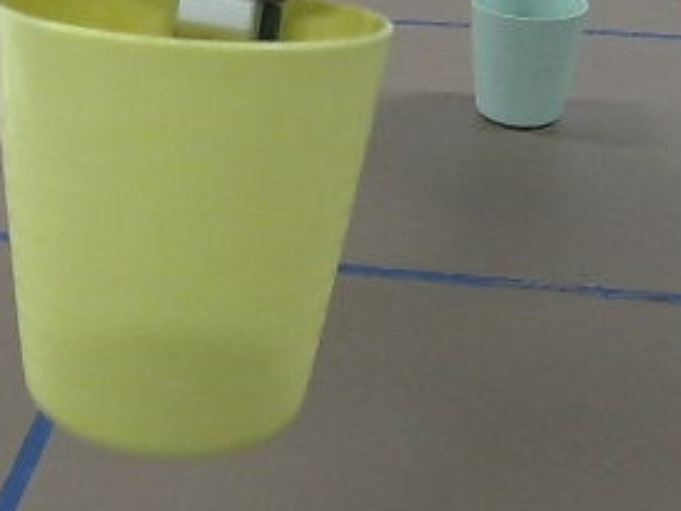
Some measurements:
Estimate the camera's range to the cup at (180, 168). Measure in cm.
Approximately 21.6 centimeters.
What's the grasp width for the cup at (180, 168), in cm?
7.0 centimeters wide.
